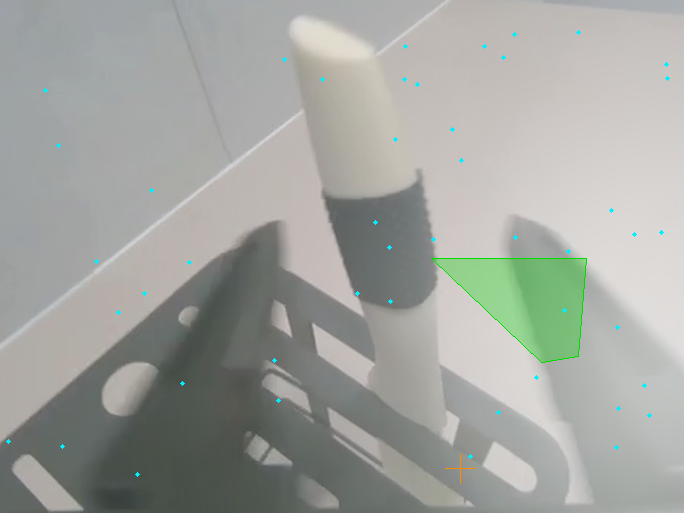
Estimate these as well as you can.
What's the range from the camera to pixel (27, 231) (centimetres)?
Approx. 45.1 cm

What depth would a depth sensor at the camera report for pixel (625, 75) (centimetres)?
Approx. 67.5 cm

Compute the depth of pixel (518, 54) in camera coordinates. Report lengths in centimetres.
Approx. 74.9 cm

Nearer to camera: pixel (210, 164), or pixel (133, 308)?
Pixel (133, 308)

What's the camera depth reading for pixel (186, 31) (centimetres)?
Approx. 51.1 cm

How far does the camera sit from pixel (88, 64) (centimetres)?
Approx. 44.5 cm

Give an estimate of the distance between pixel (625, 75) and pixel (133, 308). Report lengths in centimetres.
Approx. 71.3 cm

